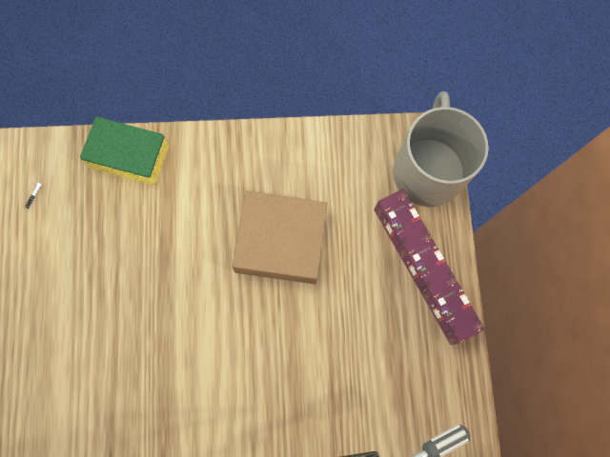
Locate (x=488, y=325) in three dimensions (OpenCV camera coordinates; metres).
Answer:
(0.450, 0.237, 1.465)

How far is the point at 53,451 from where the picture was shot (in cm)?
66.9

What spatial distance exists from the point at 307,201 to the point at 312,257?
0.068 metres

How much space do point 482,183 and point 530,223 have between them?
429 mm

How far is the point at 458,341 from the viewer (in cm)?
67.1

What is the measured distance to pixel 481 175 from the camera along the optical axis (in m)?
1.611

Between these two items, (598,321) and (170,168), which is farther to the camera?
(598,321)

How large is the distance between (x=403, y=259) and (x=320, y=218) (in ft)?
0.379

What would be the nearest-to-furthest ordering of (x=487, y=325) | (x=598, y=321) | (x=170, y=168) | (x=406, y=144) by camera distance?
(x=406, y=144) < (x=170, y=168) < (x=598, y=321) < (x=487, y=325)

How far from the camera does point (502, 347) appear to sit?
4.513 feet

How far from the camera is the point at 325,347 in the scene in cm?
70.5

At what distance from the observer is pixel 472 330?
26.53 inches

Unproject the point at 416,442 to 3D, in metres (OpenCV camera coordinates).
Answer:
(0.128, 0.244, 0.682)

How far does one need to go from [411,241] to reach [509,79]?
3.836 ft

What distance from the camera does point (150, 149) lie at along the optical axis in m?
0.721

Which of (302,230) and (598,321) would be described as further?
(598,321)

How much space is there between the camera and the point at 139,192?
744mm
